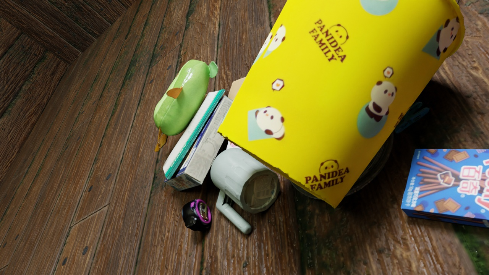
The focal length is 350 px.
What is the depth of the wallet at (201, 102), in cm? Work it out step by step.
Endpoints: (207, 91), (189, 121)
Real size ≈ 9.0 cm
Apparent size = √((207 - 189)² + (121 - 91)²) = 35 px
Depth = focal length × real size / apparent size = 350 × 9.0 / 35 = 90.0 cm
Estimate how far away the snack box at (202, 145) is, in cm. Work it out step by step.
Endpoints: (231, 101), (171, 187)
Real size ≈ 22.4 cm
Apparent size = √((231 - 171)² + (187 - 101)²) = 105 px
Depth = focal length × real size / apparent size = 350 × 22.4 / 105 = 74.7 cm
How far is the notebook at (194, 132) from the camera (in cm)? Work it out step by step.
Endpoints: (219, 90), (165, 176)
Real size ≈ 22.1 cm
Apparent size = √((219 - 165)² + (176 - 90)²) = 102 px
Depth = focal length × real size / apparent size = 350 × 22.1 / 102 = 75.8 cm
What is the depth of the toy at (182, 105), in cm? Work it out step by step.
Endpoints: (214, 61), (154, 151)
Real size ≈ 25.6 cm
Apparent size = √((214 - 154)² + (151 - 61)²) = 108 px
Depth = focal length × real size / apparent size = 350 × 25.6 / 108 = 83.0 cm
